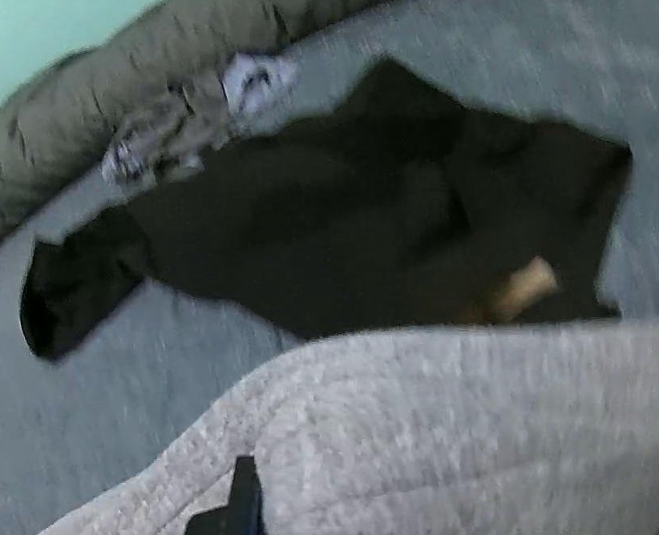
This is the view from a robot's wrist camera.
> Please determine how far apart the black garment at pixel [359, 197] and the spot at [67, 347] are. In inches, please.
14.1in.
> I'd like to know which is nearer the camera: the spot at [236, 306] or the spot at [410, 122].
The spot at [410, 122].
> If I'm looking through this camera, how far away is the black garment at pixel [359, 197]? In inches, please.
13.6in.
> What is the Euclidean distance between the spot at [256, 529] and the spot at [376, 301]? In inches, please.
9.2in.
